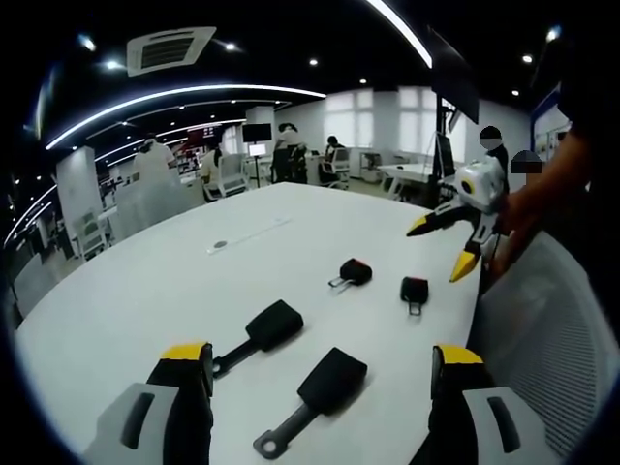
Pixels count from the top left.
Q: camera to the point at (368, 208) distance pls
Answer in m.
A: The point at (368, 208) sits about 0.766 m away.
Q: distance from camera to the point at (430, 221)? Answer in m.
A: 0.320 m, roughly.
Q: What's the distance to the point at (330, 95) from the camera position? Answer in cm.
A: Maybe 452.5 cm.
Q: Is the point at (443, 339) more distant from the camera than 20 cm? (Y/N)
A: Y
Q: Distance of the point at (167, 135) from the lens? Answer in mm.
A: Depth: 4472 mm.
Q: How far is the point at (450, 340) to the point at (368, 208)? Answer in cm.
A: About 60.1 cm, straight-line.
